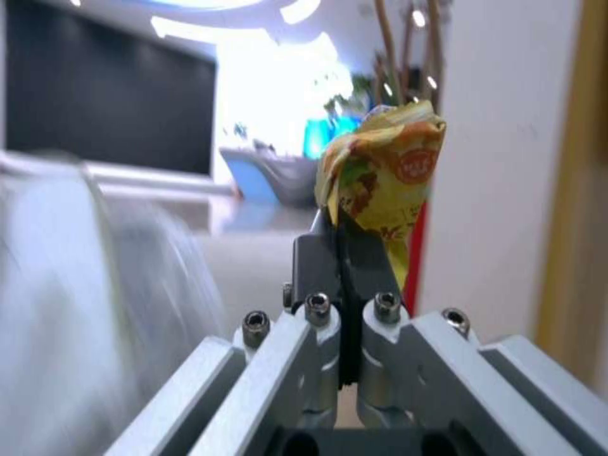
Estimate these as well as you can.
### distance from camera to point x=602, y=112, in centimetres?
The depth is 39.3 cm.

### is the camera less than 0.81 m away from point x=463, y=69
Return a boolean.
False

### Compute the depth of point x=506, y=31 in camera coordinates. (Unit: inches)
39.7 in from the camera.

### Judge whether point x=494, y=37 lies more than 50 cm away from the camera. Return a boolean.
True

